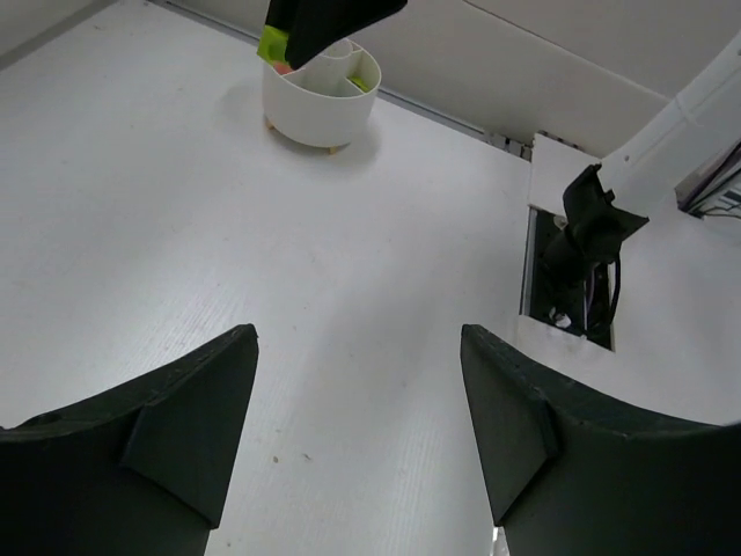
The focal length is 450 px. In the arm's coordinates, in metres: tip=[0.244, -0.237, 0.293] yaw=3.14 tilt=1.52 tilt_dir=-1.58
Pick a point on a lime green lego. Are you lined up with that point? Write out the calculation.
Lime green lego: pixel (273, 41)
Going straight down, the gripper lands at: (288, 500)
Offset right in the image ≈ -0.049 m
Offset up in the image ≈ 0.180 m
Image right, in the arm's axes = (cos(yaw), sin(yaw)) = (cos(3.14), sin(3.14)) = (-1.000, 0.002)
Image up, in the arm's axes = (-sin(yaw), cos(yaw)) = (-0.002, -1.000)
Move = offset right × image right + offset up × image up = -0.049 × (-1.000, 0.002) + 0.180 × (-0.002, -1.000) = (0.049, -0.180) m
New position = tip + move = (0.244, -0.237) + (0.049, -0.180) = (0.293, -0.417) m
Distance to move = √(0.049² + (-0.180)²) = 0.187 m
Lined up (within 0.02 m)? 0.187 ≥ 0.02, so no
